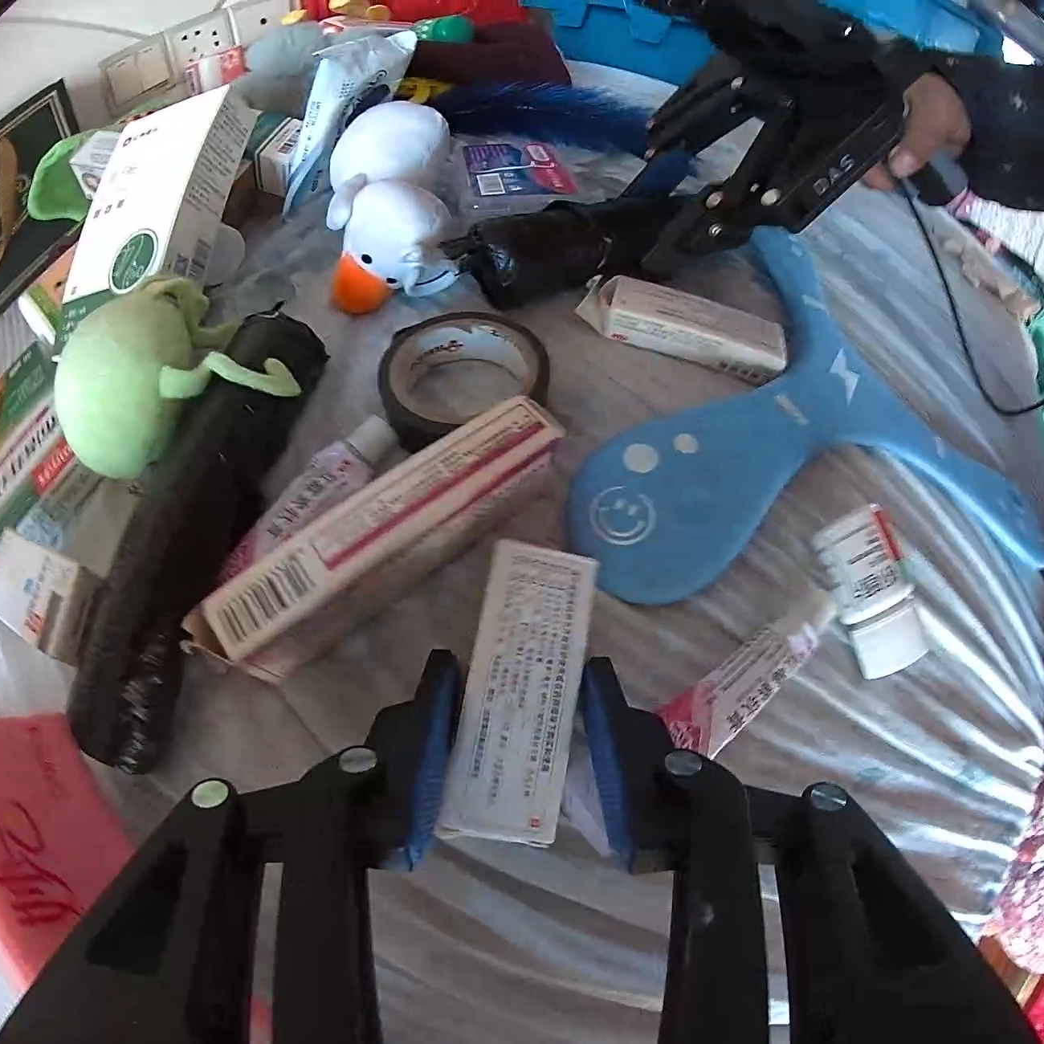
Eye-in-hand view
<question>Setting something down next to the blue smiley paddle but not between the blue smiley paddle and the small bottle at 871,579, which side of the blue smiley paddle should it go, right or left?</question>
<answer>Left</answer>
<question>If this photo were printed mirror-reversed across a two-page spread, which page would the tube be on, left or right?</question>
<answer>Left</answer>
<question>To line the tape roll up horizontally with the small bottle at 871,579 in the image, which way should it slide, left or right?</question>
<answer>Right</answer>
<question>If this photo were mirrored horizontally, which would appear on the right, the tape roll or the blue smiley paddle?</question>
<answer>The tape roll</answer>
